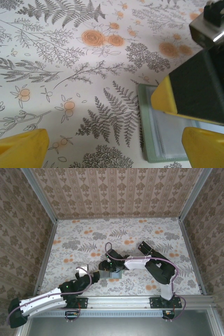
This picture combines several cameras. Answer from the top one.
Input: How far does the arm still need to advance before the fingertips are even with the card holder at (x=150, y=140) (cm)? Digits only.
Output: 5.3
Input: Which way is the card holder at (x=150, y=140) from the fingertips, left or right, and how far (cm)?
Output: right 4.5
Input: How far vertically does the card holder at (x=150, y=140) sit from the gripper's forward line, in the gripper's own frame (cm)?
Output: down 6.5
